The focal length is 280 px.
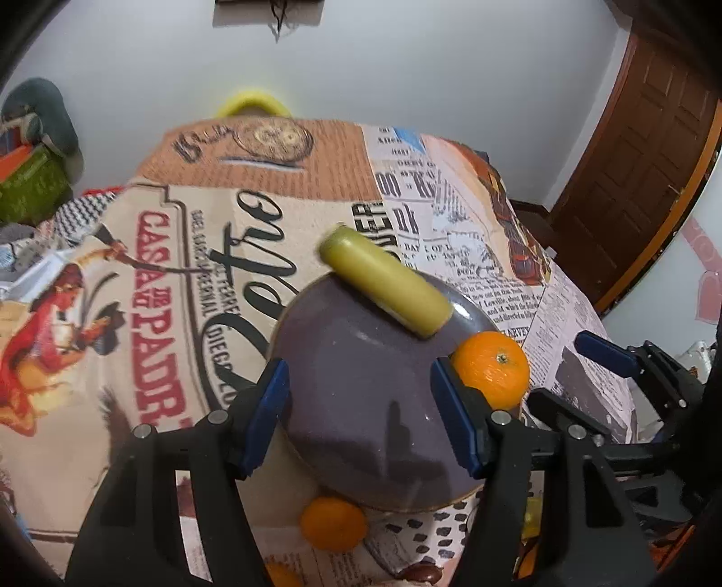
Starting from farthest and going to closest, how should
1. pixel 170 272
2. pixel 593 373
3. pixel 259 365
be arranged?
1. pixel 593 373
2. pixel 170 272
3. pixel 259 365

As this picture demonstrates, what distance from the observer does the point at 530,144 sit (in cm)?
133.5

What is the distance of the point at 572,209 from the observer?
1.544 meters

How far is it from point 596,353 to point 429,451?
13.6cm

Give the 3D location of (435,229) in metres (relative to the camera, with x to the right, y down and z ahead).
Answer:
(0.092, -0.077, 0.336)

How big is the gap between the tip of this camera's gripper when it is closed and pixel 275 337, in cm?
6.8

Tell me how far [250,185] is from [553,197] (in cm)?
222.2

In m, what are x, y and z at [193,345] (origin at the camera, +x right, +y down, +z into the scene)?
(-0.120, 0.039, 0.169)

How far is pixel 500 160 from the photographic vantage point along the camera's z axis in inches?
55.28

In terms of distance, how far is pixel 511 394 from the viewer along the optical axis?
15.9cm

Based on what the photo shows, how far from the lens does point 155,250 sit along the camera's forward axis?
0.705 feet

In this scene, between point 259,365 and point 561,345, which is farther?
point 561,345

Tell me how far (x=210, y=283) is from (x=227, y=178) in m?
0.159

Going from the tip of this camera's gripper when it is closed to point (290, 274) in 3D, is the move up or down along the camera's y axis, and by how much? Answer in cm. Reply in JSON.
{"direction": "up", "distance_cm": 5.0}

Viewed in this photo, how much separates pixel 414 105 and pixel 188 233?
1.208m

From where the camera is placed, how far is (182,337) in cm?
17.2

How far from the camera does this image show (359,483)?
131 mm

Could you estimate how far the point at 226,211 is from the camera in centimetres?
27.3

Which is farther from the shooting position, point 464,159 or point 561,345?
point 464,159

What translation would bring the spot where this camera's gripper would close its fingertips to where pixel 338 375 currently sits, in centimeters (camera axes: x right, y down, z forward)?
(-1.5, 2.2, 4.8)

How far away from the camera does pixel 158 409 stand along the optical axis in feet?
0.431

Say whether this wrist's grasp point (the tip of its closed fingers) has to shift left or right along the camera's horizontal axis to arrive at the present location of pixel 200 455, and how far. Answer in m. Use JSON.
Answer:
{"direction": "left", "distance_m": 0.044}

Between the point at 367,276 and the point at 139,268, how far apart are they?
212 millimetres

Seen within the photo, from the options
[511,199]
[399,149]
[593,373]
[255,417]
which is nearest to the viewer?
[255,417]

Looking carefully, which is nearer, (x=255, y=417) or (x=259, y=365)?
(x=255, y=417)

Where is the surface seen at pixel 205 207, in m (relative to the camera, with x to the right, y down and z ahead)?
(-0.176, -0.094, 0.266)

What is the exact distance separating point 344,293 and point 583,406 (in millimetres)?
281
